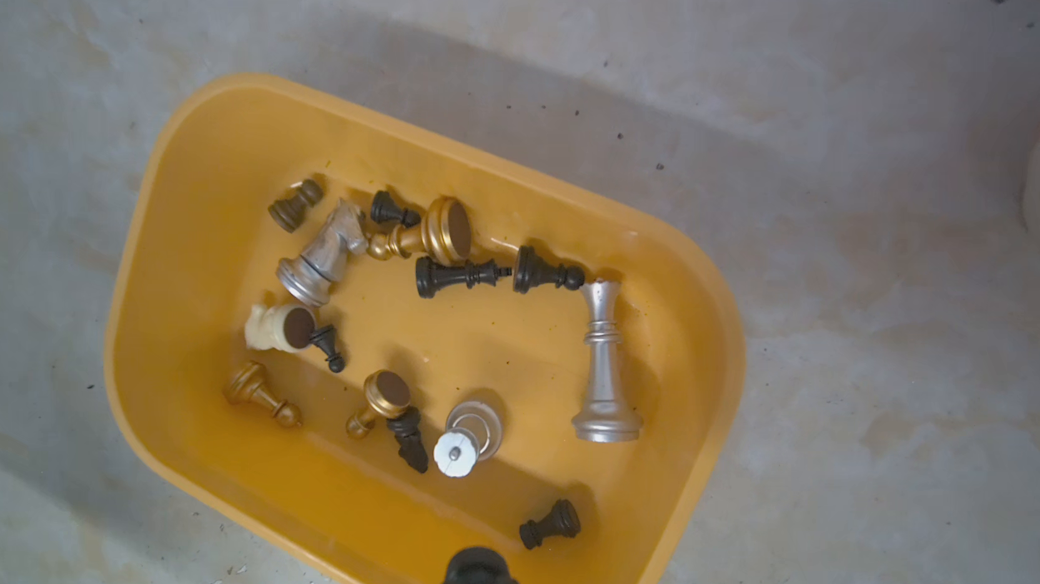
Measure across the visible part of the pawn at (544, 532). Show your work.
Physical size ≈ 3.2 cm
Edges: (525, 546), (576, 511)
Size in the image = √((576 - 525)² + (546 - 511)²) = 62 px
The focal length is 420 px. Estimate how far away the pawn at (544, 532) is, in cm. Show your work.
Distance = focal length · physical size / size in the image = 420 · 3.2 / 62 = 21.7 cm
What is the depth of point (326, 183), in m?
0.230
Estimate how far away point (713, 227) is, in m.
0.197
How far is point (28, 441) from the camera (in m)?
0.289
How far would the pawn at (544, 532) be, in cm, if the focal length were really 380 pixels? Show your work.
Distance = focal length · physical size / size in the image = 380 · 3.2 / 62 = 19.6 cm
